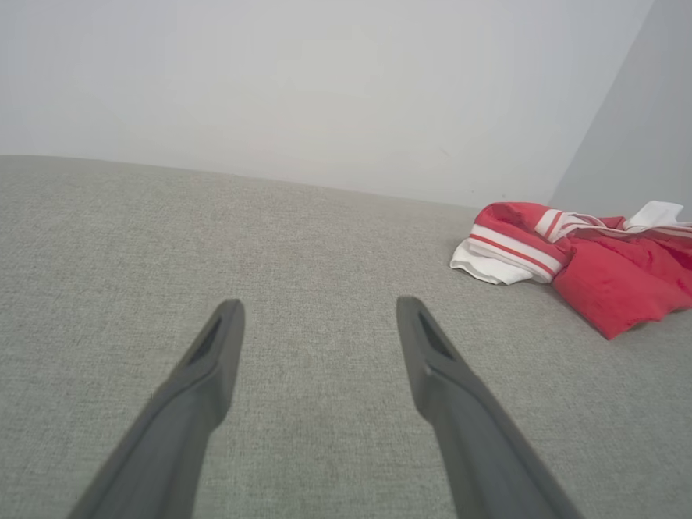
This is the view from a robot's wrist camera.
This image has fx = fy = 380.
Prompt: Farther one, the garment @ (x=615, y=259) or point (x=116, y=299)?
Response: It would be the garment @ (x=615, y=259).

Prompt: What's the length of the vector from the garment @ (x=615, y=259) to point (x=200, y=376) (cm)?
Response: Straight line: 35.8 cm.

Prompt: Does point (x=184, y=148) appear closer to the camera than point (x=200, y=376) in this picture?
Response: No.

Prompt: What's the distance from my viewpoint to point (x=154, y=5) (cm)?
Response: Close to 50.4 cm.

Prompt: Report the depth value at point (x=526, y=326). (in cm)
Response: The depth is 29.8 cm.

